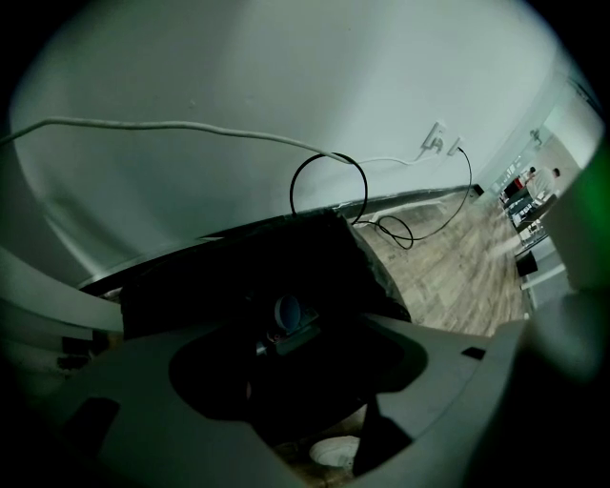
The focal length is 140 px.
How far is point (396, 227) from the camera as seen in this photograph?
22.80 inches

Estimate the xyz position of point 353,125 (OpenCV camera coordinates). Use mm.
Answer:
(94, -230, 225)

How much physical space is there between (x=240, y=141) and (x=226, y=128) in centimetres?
3.3

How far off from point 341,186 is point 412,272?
0.428m

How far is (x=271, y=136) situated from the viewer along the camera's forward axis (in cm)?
14.5

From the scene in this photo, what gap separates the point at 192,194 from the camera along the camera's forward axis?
22.5 centimetres

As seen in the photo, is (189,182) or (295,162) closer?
(189,182)

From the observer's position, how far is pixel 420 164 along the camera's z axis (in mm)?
410

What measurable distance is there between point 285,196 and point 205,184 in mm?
178

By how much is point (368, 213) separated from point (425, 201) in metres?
0.529

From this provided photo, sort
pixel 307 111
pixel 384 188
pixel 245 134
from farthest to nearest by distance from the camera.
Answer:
pixel 384 188 > pixel 307 111 > pixel 245 134

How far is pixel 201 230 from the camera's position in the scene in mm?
308

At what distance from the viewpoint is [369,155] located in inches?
12.18

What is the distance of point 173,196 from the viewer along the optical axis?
0.205 meters

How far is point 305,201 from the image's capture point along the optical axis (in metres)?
0.379

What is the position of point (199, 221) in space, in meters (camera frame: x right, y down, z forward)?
(-0.239, -0.051, 0.286)

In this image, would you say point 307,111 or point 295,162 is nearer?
point 307,111
